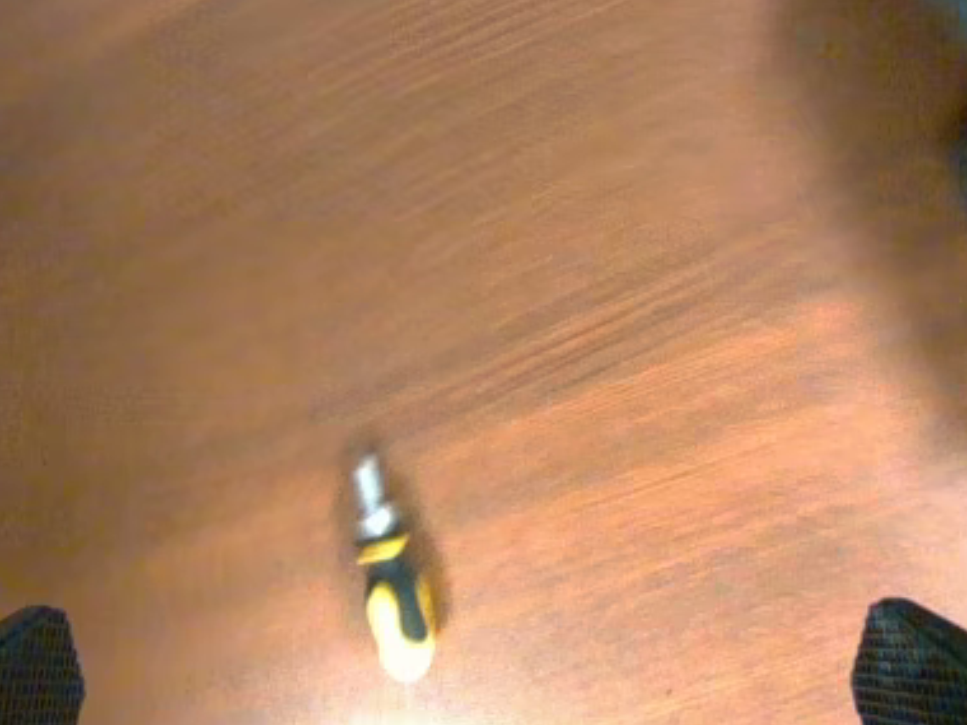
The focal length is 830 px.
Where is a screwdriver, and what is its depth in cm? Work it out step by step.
Location: (395, 583)
Endpoints: (373, 453), (411, 681)
Apparent size = √((411 - 373)² + (681 - 453)²) = 231 px
True size ≈ 11.9 cm
Depth = focal length · true size / apparent size = 830 · 11.9 / 231 = 42.8 cm
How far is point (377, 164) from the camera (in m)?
0.437
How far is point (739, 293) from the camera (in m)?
0.401
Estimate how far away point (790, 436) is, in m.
0.399
